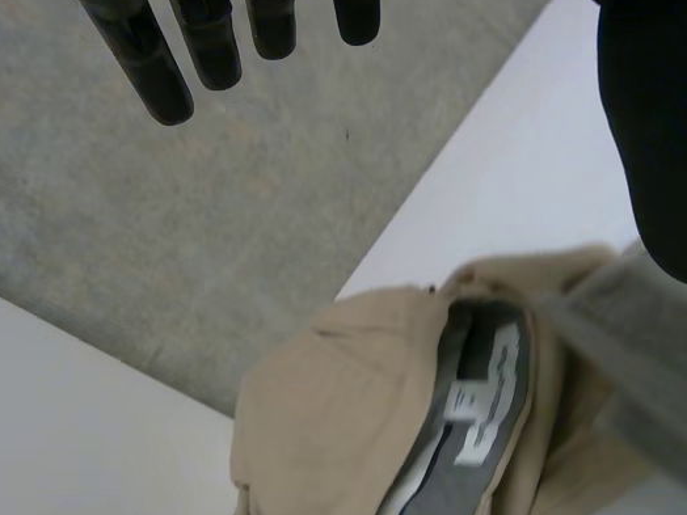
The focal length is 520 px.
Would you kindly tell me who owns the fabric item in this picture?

Sorry, the photo can't show that.

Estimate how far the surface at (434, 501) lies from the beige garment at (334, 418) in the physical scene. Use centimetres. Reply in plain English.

They're about 9.4 centimetres apart.

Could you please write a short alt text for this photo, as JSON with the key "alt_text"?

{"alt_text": "A crumpled beige cloth item with a grey inner band and white labels, on a white surface above a grey floor, with black gripper fingers at the edge of the view."}

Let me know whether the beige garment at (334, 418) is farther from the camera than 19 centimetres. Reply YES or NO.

YES

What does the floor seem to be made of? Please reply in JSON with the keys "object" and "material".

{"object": "floor", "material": "concrete"}

